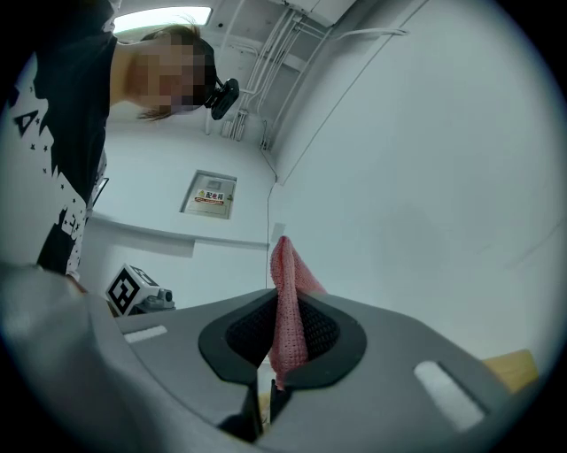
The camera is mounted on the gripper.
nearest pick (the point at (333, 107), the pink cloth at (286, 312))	the pink cloth at (286, 312)
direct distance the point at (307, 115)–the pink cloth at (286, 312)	155 cm
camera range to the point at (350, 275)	54 cm
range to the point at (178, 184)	110 cm
